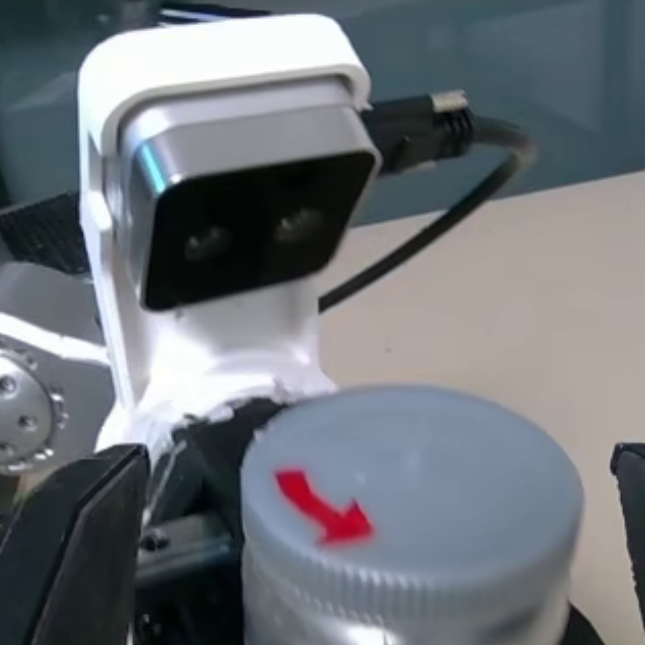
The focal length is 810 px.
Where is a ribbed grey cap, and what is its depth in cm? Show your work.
Location: (458, 529)
Opposite edges: (244, 508), (583, 500)
Span in the image = √((583 − 244)² + (508 − 500)²) = 339 px
Actual span ≈ 4.7 cm
Distance from the camera = focal length × actual span ÷ span in the image = 810 × 4.7 ÷ 339 = 11.2 cm
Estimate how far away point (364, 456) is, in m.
0.12
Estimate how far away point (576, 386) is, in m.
0.46
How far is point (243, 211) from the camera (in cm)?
14.6
